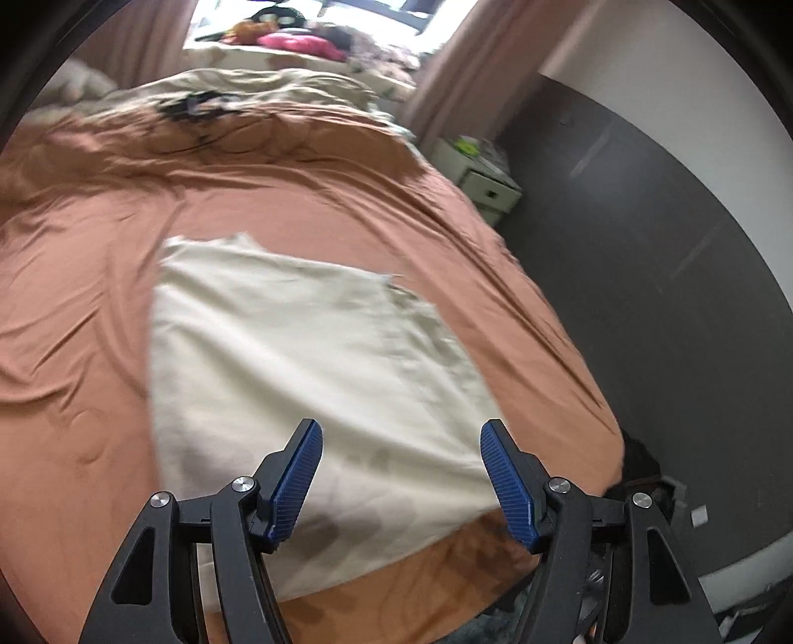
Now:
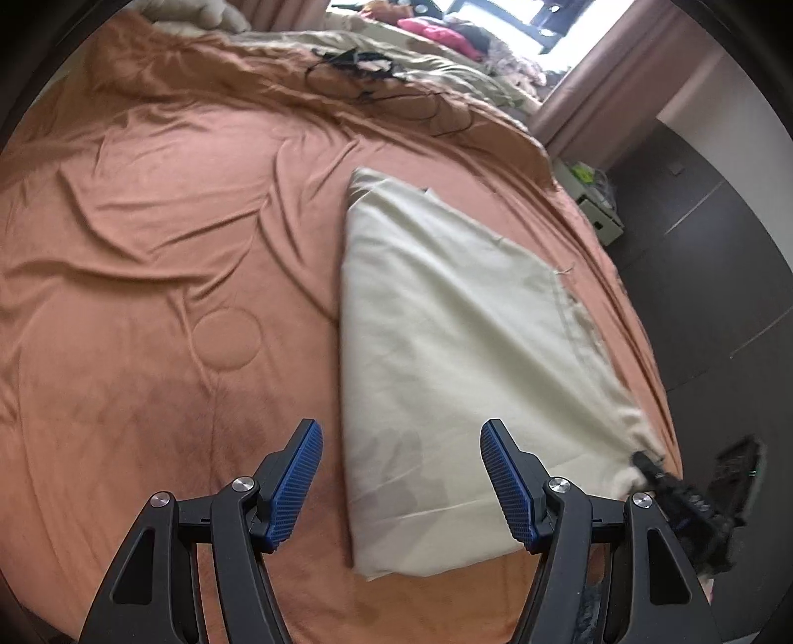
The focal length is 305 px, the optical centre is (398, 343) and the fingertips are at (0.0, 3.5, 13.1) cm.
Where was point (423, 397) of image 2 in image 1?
[200, 463]
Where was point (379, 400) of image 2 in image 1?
[170, 472]
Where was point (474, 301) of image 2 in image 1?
[251, 355]
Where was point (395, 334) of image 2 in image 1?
[177, 411]
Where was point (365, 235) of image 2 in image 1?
[155, 318]
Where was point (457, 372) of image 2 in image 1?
[229, 434]
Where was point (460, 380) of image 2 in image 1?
[232, 442]
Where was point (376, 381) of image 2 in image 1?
[166, 456]
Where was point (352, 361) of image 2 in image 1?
[153, 440]
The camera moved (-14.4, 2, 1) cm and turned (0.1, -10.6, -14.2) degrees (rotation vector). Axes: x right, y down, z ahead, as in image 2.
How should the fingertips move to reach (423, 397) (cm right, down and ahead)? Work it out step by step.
Same point in image 1: (200, 463)
Lens distortion: too large to triangulate
Depth by eye ≈ 19.7 cm
Right of the camera = (x - centre x) × depth / focal length = (423 - 398) × 19.7 / 305 = 1.6 cm
Down from the camera = (y - centre y) × depth / focal length = (397 - 343) × 19.7 / 305 = 3.5 cm
Offset = (right, down, depth) - fingertips = (1.6, 3.5, 19.7) - (0.0, 3.5, 13.1) = (1.6, 0.0, 6.6) cm
Is that point where the fingertips would close? no
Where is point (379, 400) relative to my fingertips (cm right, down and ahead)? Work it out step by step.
Same point in image 1: (170, 472)
Lens distortion: too large to triangulate
Depth by eye ≈ 19.3 cm
Right of the camera = (x - centre x) × depth / focal length = (379 - 398) × 19.3 / 305 = -1.2 cm
Down from the camera = (y - centre y) × depth / focal length = (400 - 343) × 19.3 / 305 = 3.6 cm
Offset = (right, down, depth) - fingertips = (-1.2, 3.6, 19.3) - (0.0, 3.5, 13.1) = (-1.2, 0.1, 6.2) cm
Is that point where the fingertips would close? no
